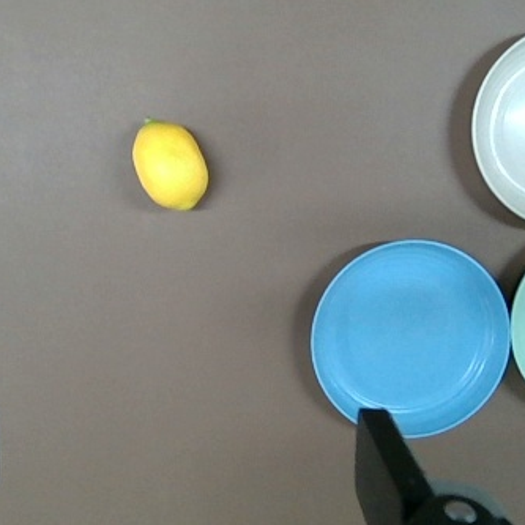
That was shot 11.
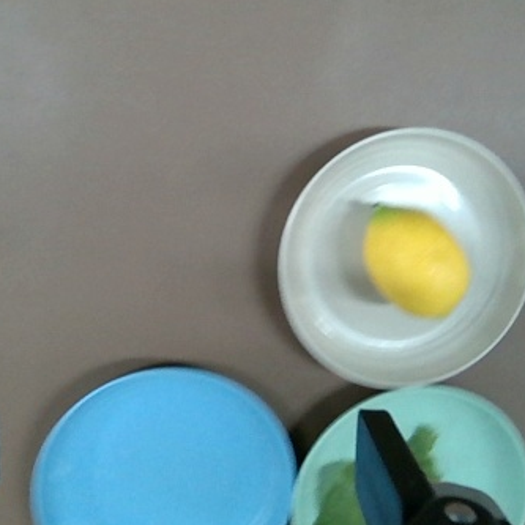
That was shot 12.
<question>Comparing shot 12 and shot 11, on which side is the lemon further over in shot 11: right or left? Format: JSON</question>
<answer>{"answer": "left"}</answer>
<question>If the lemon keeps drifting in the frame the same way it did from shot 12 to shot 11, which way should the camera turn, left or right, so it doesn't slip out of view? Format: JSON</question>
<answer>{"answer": "left"}</answer>
